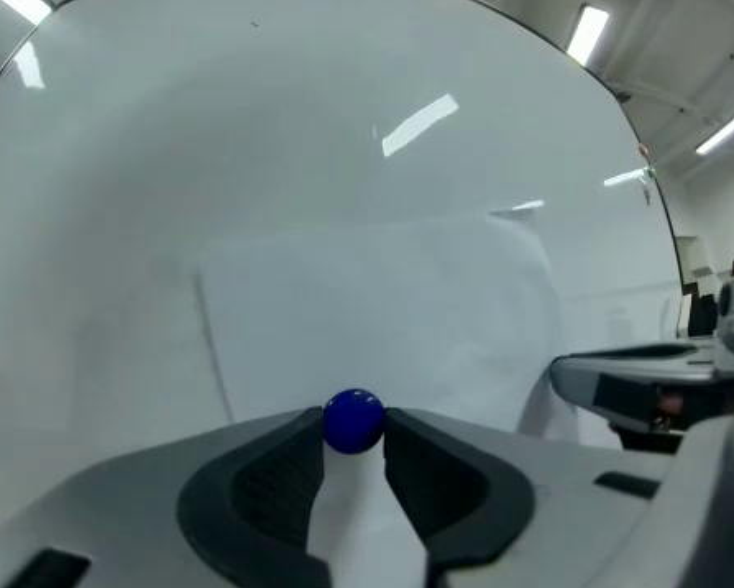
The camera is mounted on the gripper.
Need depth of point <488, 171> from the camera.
I'd estimate 0.167 m.

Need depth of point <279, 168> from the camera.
I'd estimate 0.129 m.

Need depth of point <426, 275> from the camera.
I'd estimate 0.144 m.

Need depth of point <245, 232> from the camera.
I'd estimate 0.124 m.

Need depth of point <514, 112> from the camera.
I'd estimate 0.193 m.

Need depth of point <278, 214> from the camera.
I'd estimate 0.129 m.

